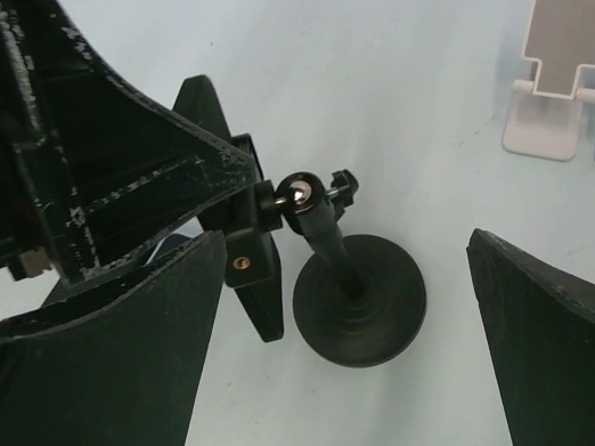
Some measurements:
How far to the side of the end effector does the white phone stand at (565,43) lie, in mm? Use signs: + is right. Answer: 183
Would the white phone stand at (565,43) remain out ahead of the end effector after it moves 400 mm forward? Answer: nope
